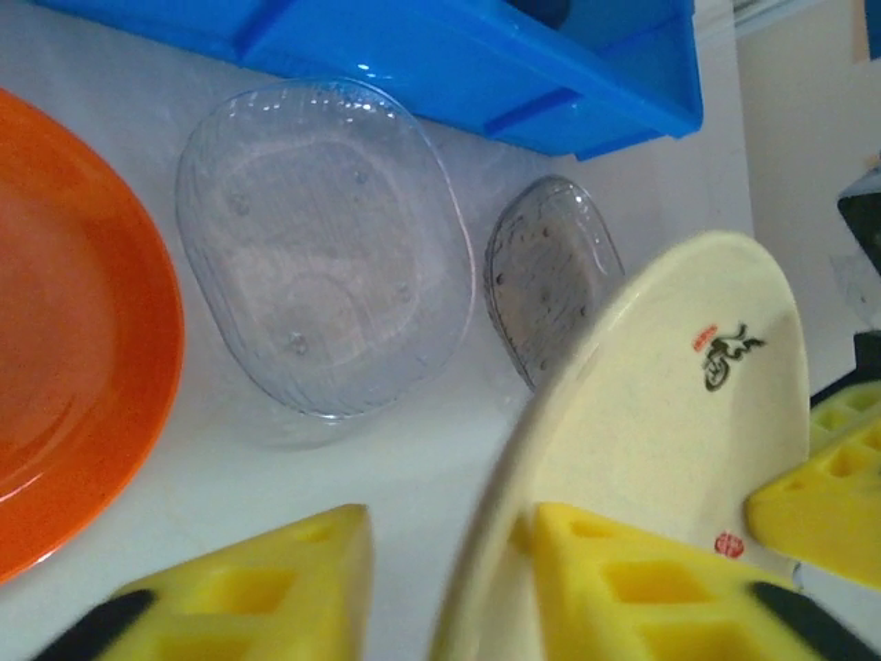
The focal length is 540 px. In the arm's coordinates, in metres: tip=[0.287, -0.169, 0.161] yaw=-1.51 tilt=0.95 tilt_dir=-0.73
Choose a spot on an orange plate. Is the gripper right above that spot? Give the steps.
Orange plate: pixel (90, 296)
Going straight down, the gripper lands at: (450, 531)
Gap right in the image: about -0.032 m
Gap up in the image: about 0.061 m
Image right, in the arm's axes = (cos(yaw), sin(yaw)) = (cos(-1.51), sin(-1.51)) = (0.061, -0.998)
Image up, in the arm's axes = (-sin(yaw), cos(yaw)) = (0.998, 0.061)
Move = gap right * image right + gap up * image up = -0.032 * (0.061, -0.998) + 0.061 * (0.998, 0.061) = (0.059, 0.036) m
Goal = tip + move = (0.287, -0.169) + (0.059, 0.036) = (0.346, -0.133) m
Distance to move = sqrt(0.059^2 + 0.036^2) = 0.069 m
Lined up (within 0.02 m)? 0.069 >= 0.02, so no
